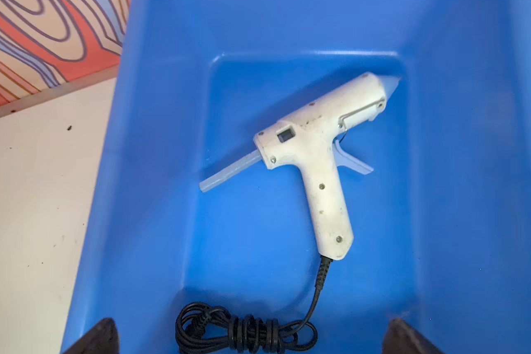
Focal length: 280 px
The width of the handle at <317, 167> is 35 mm.
